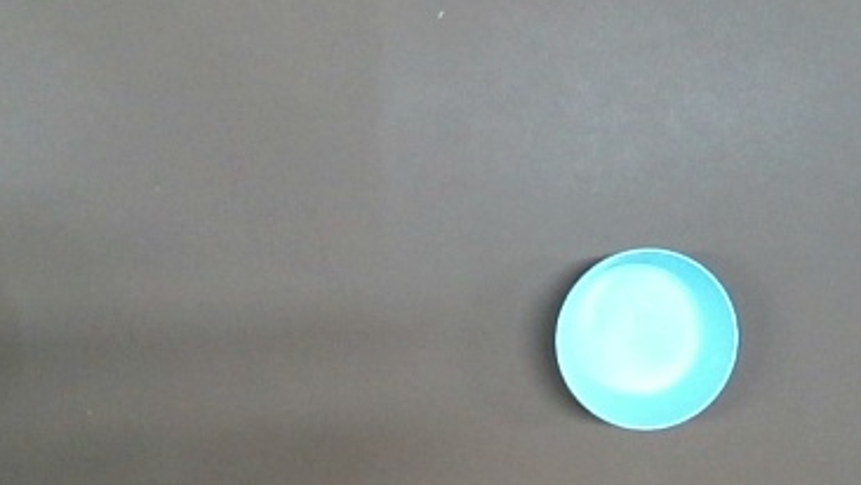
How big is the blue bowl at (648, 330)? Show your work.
True span ≈ 12.1 cm
Edges: (556, 340), (737, 340)
Span in the image = 737 − 556 = 181 px
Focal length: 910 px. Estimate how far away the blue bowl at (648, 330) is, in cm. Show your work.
Distance = focal length × true span ÷ span in the image = 910 × 12.1 ÷ 181 = 60.8 cm
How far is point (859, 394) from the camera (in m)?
0.646
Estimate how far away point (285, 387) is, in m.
0.645
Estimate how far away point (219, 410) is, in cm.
64.7
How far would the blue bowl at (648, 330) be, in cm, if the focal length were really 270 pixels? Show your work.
Distance = focal length × true span ÷ span in the image = 270 × 12.1 ÷ 181 = 18.0 cm
